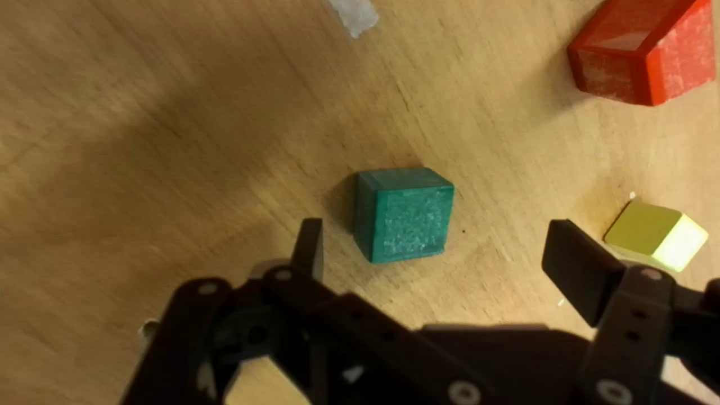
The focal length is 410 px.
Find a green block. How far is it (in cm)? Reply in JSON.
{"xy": [415, 223], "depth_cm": 16.5}
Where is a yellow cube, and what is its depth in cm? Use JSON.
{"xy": [653, 233], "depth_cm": 21.8}
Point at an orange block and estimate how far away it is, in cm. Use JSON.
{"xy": [635, 62], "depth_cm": 16.0}
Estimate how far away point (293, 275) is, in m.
0.114
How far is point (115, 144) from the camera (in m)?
0.142
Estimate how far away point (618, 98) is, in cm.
17.9
